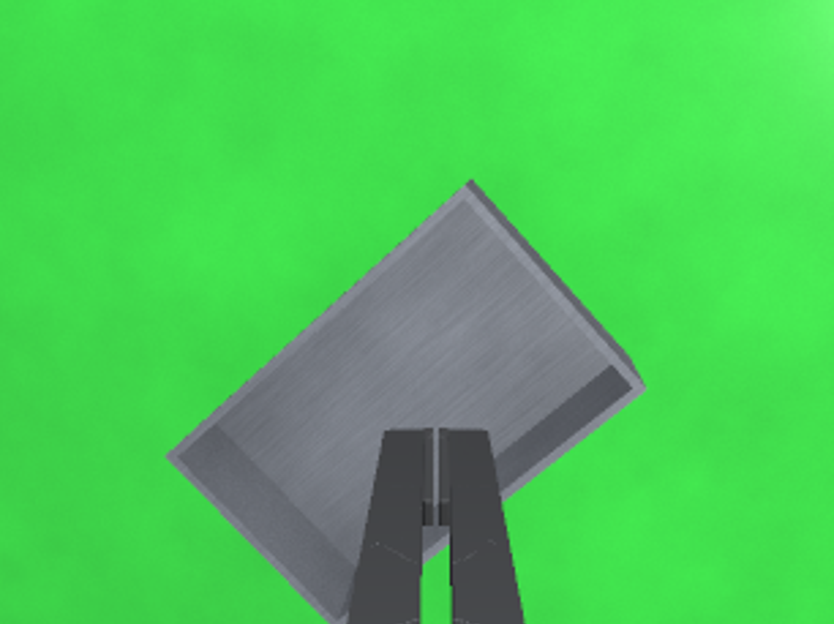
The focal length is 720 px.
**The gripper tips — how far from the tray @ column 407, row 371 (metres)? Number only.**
0.10

